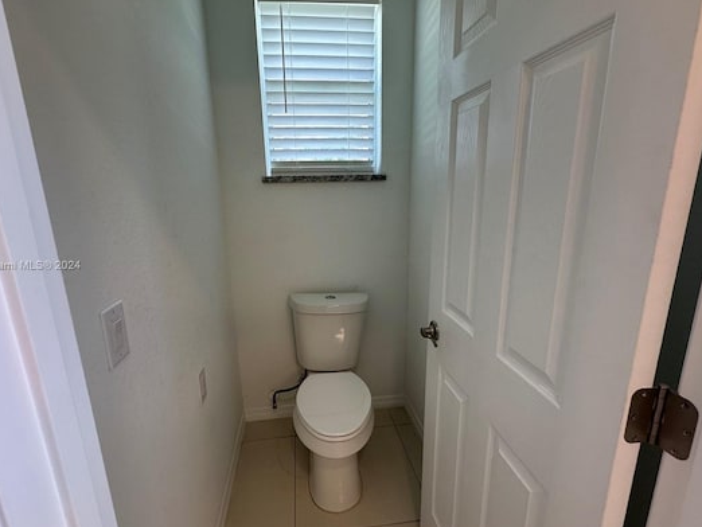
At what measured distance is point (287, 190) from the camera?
1797 millimetres

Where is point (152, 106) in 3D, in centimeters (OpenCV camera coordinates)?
(-54, -42, 96)

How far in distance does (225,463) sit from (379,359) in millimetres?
965

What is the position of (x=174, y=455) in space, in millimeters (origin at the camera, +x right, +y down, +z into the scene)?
(-493, 533, 983)

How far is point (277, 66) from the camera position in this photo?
5.64ft

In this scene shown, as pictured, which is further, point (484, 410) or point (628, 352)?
point (484, 410)

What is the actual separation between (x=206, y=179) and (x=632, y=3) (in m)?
1.39

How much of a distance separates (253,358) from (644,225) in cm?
187

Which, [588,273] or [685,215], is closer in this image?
[685,215]

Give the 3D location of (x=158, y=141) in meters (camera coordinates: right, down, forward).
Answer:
(-0.54, -0.34, 0.99)

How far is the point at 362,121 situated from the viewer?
6.05 feet

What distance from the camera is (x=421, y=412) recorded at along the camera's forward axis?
1.91m

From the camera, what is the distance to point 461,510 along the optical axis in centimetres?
107

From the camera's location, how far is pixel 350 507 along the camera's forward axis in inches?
60.8

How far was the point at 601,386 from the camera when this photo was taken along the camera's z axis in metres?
0.56

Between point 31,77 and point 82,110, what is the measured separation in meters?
0.13

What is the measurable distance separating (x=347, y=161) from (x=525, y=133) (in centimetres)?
124

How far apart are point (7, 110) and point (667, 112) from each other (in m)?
0.72

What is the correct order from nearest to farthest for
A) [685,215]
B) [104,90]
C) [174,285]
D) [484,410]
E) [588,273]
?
[685,215] < [588,273] < [104,90] < [484,410] < [174,285]

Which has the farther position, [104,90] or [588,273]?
[104,90]

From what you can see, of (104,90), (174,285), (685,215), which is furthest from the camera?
(174,285)

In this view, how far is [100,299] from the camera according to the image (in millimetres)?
677

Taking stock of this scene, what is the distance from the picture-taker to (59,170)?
574 millimetres
